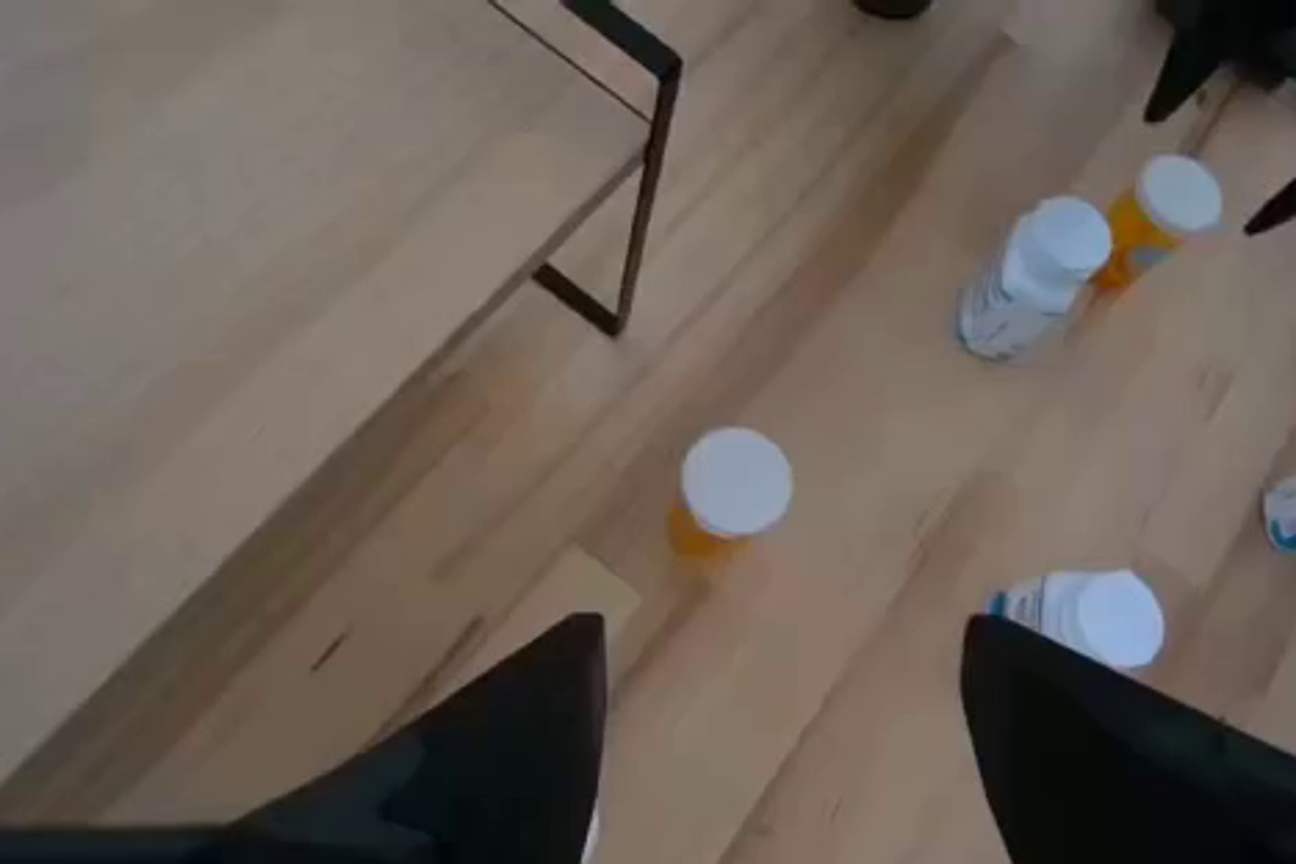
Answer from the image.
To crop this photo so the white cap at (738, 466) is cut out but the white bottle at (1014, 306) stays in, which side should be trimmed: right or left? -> left
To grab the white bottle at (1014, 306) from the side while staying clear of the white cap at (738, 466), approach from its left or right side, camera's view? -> right
